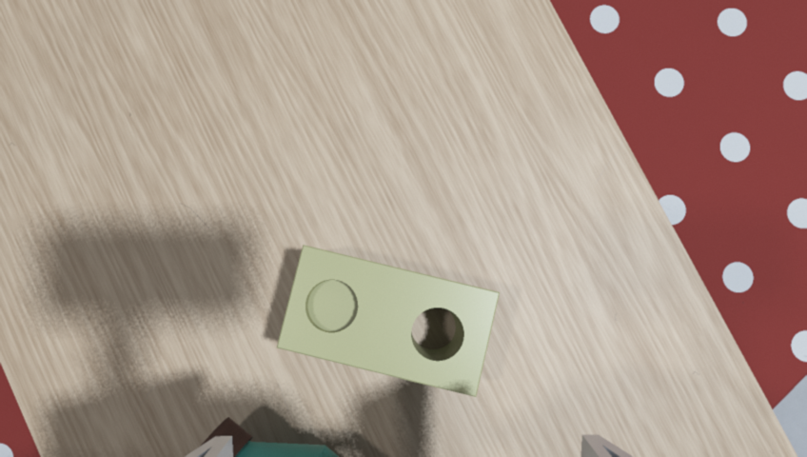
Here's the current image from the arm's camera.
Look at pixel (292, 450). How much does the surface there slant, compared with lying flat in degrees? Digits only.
82
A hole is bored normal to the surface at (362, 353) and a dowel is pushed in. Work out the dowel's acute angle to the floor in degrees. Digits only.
90
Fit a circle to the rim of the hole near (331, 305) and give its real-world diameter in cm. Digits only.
2
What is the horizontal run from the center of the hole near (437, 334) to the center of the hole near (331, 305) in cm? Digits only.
4
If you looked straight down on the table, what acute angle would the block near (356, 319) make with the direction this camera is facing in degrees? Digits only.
72
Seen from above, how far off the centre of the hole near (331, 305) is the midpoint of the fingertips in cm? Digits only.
4
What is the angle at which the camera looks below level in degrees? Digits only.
85
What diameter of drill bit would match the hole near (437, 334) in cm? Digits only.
2
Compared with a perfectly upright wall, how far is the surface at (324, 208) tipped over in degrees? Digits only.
90
